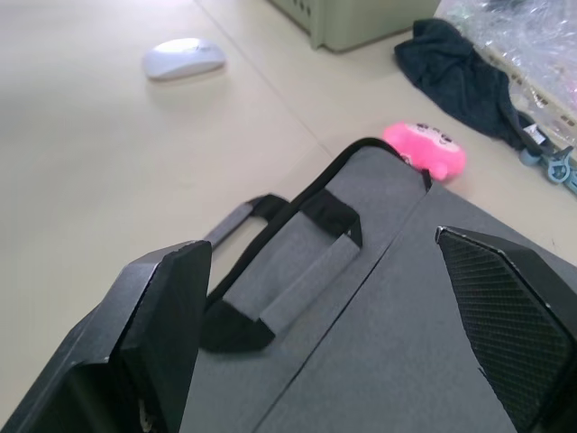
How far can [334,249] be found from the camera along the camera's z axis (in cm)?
30.5

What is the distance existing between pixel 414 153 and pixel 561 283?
356mm

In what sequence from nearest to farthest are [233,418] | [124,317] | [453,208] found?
1. [124,317]
2. [233,418]
3. [453,208]

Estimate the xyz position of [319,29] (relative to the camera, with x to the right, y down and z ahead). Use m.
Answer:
(0.049, -0.282, 0.540)

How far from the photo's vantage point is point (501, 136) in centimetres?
50.1

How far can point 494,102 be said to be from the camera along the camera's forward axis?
0.49 meters

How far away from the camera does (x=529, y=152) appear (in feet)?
1.59

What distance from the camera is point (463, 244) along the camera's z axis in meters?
0.09

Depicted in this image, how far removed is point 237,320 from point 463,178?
35.0 cm

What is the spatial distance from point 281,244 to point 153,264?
23.6cm

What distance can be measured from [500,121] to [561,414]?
1.731ft

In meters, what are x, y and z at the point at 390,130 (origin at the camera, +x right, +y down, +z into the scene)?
(0.123, -0.099, 0.423)

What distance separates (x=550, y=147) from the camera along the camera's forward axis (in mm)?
470

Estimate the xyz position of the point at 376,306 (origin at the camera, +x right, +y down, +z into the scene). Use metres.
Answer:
(0.072, 0.075, 0.288)

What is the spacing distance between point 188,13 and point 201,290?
612 mm

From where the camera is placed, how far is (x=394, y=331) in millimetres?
283

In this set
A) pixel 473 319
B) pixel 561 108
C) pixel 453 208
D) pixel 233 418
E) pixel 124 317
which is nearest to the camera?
pixel 124 317

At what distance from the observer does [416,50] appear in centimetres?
55.0

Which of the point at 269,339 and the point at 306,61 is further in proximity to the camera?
the point at 306,61

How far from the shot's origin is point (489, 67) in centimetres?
50.4

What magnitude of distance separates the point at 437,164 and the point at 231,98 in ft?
0.90

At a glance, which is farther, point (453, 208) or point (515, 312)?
point (453, 208)
